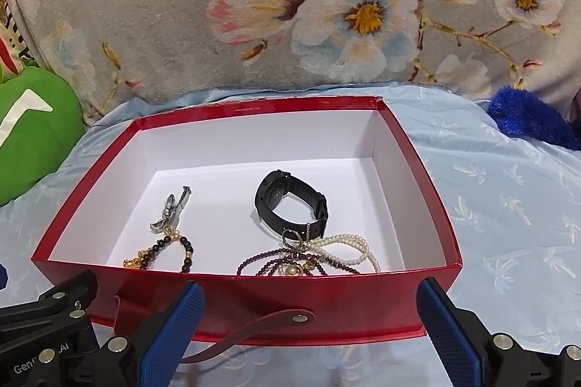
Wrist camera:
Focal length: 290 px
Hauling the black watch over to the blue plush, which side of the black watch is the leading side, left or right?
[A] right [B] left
A

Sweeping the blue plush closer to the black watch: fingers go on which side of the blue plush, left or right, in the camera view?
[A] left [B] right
B

